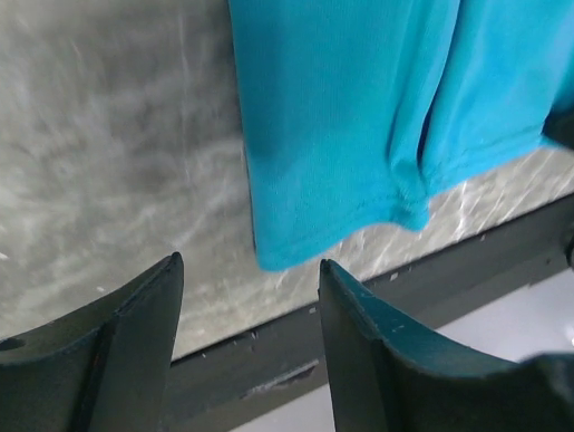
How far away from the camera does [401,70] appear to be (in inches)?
6.81

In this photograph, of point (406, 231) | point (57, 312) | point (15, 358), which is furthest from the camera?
point (406, 231)

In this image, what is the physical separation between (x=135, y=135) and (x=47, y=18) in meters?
0.045

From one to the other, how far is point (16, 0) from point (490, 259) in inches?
13.85

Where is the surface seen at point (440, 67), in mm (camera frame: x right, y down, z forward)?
(61, -59, 175)

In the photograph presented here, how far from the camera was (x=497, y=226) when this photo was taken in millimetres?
331

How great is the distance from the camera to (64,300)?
0.185 m

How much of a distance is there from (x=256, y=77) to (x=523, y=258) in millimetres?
328

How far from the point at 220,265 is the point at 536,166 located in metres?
0.222

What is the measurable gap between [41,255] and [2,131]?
55mm

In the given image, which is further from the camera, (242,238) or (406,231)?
(406,231)

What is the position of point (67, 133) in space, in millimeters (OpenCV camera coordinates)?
(-72, -27, 139)

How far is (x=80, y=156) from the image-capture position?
14.6cm

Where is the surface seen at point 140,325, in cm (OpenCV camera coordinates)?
(-3.5, 2.6, 10.1)

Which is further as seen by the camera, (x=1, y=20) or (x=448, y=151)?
(x=448, y=151)

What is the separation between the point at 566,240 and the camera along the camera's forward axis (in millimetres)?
405

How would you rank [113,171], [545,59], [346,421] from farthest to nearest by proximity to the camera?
1. [545,59]
2. [113,171]
3. [346,421]

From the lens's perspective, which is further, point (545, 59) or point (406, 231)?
point (406, 231)

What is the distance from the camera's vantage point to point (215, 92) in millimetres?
154

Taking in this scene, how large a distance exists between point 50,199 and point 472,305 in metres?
0.365

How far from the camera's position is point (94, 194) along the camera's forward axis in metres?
0.158

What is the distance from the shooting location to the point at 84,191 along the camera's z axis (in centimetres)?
15.5

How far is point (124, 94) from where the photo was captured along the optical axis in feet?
0.456
